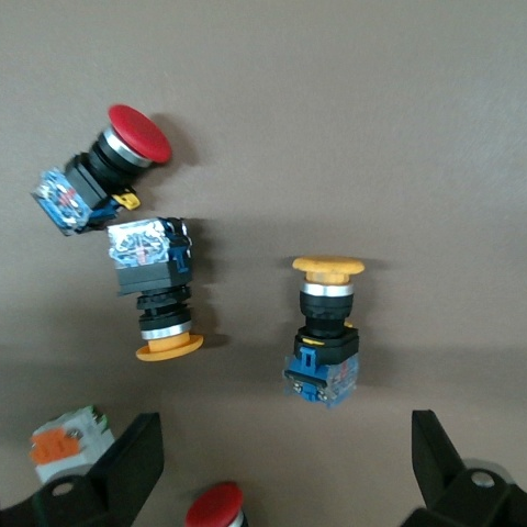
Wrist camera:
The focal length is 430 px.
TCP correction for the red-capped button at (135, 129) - Left: 84 millimetres, then up: 124 millimetres
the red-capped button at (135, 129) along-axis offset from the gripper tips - 76 millimetres
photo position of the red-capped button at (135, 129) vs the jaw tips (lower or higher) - Higher
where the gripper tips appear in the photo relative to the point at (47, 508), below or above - Above
